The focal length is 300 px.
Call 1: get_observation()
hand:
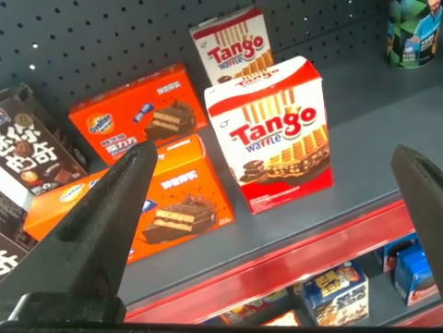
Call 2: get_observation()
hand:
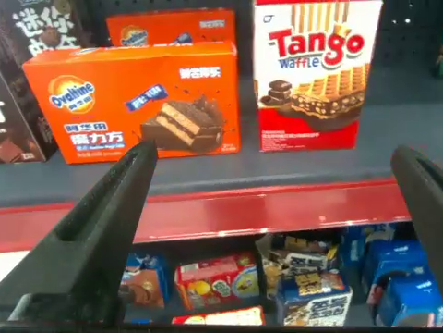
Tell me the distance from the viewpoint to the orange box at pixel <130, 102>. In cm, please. 27.8 cm
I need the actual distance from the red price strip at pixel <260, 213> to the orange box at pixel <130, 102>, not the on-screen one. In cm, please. 15.2 cm
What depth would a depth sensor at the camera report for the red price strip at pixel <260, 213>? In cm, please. 26.9 cm
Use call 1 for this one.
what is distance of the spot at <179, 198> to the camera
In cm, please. 29.7 cm
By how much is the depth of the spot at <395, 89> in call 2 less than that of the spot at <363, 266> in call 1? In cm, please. 24.4 cm
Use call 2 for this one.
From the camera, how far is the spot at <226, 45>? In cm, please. 26.0 cm
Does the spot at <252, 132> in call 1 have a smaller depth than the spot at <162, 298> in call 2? yes
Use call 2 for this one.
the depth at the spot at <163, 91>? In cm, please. 27.1 cm
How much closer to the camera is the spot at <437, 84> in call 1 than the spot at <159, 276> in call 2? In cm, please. 20.7 cm
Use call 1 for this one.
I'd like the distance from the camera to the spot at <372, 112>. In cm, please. 39.5 cm
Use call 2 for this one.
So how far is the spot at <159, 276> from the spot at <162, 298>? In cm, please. 5.7 cm
